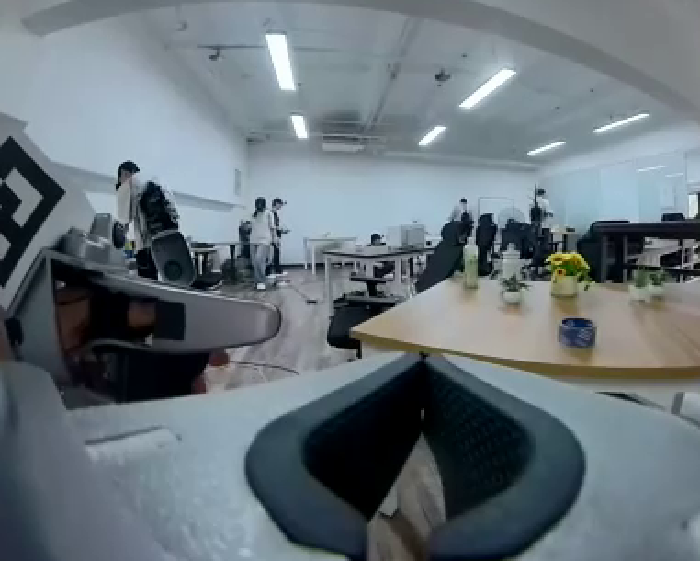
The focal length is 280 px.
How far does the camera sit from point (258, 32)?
2486 millimetres

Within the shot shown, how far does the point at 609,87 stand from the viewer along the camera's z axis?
8.193 ft

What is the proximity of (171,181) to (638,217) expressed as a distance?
24.831ft

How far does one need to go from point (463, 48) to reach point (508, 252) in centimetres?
349.6

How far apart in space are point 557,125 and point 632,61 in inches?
171.90

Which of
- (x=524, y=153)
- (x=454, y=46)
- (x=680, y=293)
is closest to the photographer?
(x=680, y=293)

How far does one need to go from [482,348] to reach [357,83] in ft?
15.33

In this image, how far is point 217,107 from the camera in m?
4.33

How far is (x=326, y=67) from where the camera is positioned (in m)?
3.38

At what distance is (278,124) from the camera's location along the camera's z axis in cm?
543.1

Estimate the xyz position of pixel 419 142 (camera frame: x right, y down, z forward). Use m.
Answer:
(1.383, -2.906, 5.248)

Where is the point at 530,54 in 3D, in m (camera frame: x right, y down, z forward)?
(2.295, -3.036, 2.403)

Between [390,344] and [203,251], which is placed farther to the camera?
[203,251]

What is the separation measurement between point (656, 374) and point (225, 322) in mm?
664

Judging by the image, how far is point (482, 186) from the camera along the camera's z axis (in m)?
5.17

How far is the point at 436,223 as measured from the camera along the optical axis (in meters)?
5.45

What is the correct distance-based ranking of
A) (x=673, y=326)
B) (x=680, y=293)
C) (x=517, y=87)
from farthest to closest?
(x=517, y=87)
(x=680, y=293)
(x=673, y=326)

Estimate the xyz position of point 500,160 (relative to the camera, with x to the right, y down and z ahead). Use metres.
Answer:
(3.192, -2.545, 4.985)

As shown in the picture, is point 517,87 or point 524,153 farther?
point 524,153

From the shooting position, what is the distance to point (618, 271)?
1.11m

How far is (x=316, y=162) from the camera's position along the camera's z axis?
575.3cm

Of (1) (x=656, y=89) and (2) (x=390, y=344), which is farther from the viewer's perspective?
(1) (x=656, y=89)

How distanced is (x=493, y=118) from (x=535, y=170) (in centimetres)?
157.0
